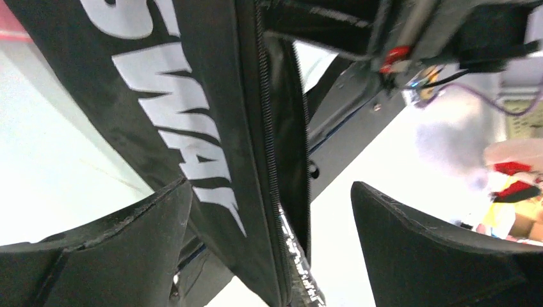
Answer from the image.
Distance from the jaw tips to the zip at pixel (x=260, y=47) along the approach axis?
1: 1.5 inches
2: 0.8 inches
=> 1
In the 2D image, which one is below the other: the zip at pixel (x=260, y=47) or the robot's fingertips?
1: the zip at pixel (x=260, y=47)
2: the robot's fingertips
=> 2
